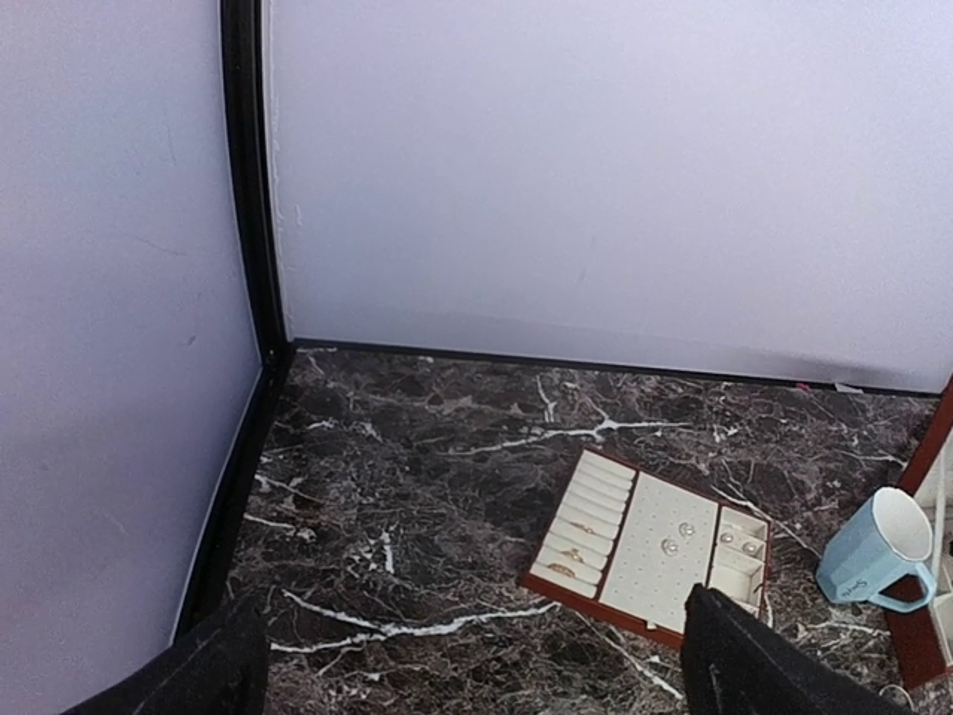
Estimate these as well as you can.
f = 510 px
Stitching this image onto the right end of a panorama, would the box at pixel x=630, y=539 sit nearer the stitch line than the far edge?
no
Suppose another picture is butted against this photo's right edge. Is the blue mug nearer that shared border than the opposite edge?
yes
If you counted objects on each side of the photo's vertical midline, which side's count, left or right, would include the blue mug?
right
